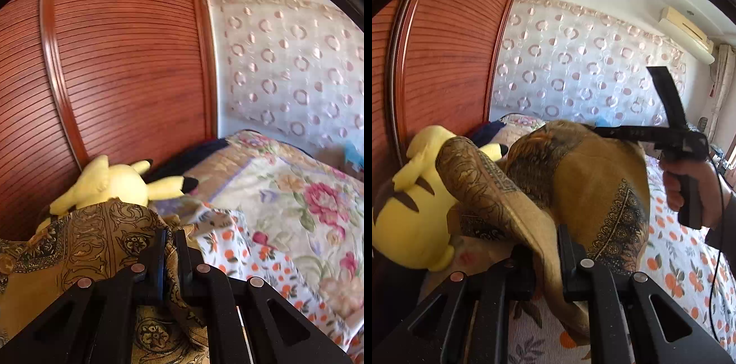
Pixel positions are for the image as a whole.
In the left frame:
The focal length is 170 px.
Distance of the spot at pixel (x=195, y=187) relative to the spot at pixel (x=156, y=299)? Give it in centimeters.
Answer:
54.4
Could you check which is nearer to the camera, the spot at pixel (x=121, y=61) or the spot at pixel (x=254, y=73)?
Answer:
spot at pixel (x=121, y=61)
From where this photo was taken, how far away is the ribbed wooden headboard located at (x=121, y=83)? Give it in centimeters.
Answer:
51.8
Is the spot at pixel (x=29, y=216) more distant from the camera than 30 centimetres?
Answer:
Yes
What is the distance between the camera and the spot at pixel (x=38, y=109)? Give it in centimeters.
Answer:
35.2
